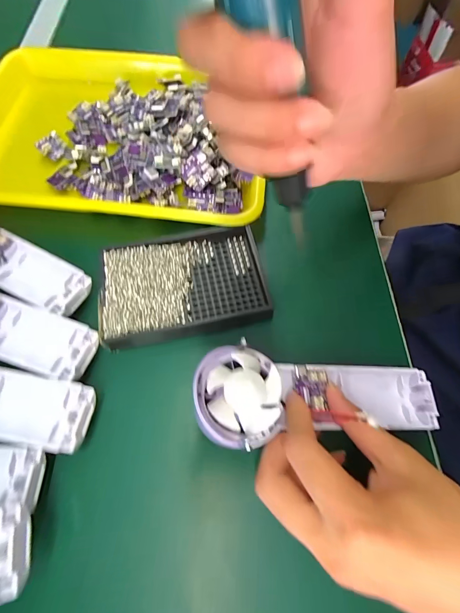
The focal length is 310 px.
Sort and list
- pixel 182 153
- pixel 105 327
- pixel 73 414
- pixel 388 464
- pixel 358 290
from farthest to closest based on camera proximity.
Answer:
1. pixel 182 153
2. pixel 358 290
3. pixel 105 327
4. pixel 73 414
5. pixel 388 464

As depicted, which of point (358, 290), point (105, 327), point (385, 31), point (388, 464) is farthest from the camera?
point (358, 290)

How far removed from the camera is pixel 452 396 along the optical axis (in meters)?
0.304

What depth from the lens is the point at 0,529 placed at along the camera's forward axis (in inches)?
6.85

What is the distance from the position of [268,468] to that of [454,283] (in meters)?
0.291

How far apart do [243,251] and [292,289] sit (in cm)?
5.7

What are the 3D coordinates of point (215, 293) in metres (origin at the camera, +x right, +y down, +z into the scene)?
(-0.013, -0.011, 0.265)

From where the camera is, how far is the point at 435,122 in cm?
25.7

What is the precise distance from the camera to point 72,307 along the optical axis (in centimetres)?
25.5

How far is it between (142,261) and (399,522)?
24.3 cm

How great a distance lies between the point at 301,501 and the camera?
6.60 inches

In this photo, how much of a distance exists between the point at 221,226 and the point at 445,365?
0.880ft

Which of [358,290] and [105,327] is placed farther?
[358,290]

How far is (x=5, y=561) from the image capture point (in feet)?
0.545

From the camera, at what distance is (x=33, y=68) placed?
0.399m

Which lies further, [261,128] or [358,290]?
[358,290]

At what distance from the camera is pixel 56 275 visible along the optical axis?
0.263 meters

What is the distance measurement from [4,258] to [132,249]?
11.1 cm

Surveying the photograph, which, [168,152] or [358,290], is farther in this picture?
[168,152]

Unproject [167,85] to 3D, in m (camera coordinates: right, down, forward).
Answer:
(-0.077, -0.271, 0.381)

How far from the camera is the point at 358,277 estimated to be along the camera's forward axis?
26.7cm

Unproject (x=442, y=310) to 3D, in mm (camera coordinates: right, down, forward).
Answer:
(230, 4, 335)

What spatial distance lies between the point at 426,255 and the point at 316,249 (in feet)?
0.580
